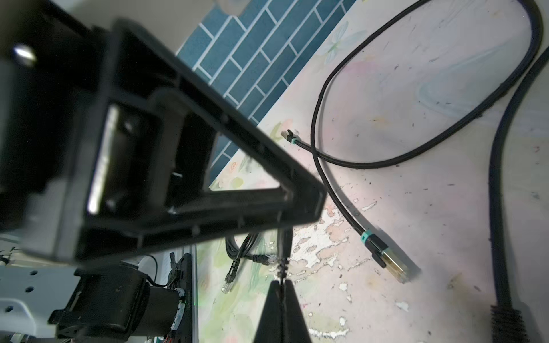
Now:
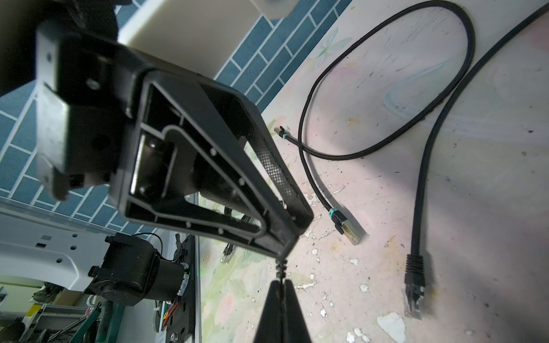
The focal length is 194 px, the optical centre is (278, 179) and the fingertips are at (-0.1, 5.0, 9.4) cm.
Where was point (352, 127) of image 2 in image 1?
[379, 129]
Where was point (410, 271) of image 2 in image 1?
[503, 334]
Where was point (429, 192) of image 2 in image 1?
[508, 213]
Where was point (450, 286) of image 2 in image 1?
out of view
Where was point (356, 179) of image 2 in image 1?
[392, 192]
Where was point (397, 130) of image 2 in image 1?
[445, 130]
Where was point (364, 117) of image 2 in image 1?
[393, 116]
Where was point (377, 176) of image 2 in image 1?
[423, 189]
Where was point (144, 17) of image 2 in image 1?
out of view
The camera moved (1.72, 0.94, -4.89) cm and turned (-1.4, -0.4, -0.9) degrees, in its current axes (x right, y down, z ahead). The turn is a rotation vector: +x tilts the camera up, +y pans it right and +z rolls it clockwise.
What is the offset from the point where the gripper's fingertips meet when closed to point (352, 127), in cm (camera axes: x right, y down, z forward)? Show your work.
In image 1: (379, 129)
Lens distortion: small
With the camera's turn undone = (379, 129) rotated by (1.4, 0.4, 0.9) degrees = (382, 125)
Disparity in x = 382 - 352 = 30 px
Pixels from centre = 382 - 278 = 104 px
Depth = (focal length * move right - pixels from centre * move ahead) / disparity = (194 * 1.72 - 104 * (-4.89)) / 30 = (333.68 - (-508.56)) / 30 = 842.24 / 30 = 28.1 cm
Right of the camera ~ 10.7 cm
Down from the camera ~ -7.0 cm
Offset = (right, down, depth) - fingertips = (10.7, -7.0, 28.1) - (-0.1, 5.0, 9.4) = (10.8, -12.0, 18.7) cm
Between the fingers? no
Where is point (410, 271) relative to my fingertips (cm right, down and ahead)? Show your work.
In image 1: (503, 334)
Lens distortion: small
With the camera's turn undone = (503, 334) rotated by (1.4, 0.4, 0.9) degrees = (499, 331)
Disparity in x = 499 - 410 = 89 px
Pixels from centre = 499 - 278 = 221 px
Depth = (focal length * move right - pixels from centre * move ahead) / disparity = (194 * 1.72 - 221 * (-4.89)) / 89 = (333.68 - (-1080.69)) / 89 = 1414.37 / 89 = 15.9 cm
Right of the camera ~ 10.8 cm
Down from the camera ~ 7.1 cm
Offset = (right, down, depth) - fingertips = (10.8, 7.1, 15.9) - (-0.1, 5.0, 9.4) = (10.9, 2.1, 6.5) cm
Between the fingers? no
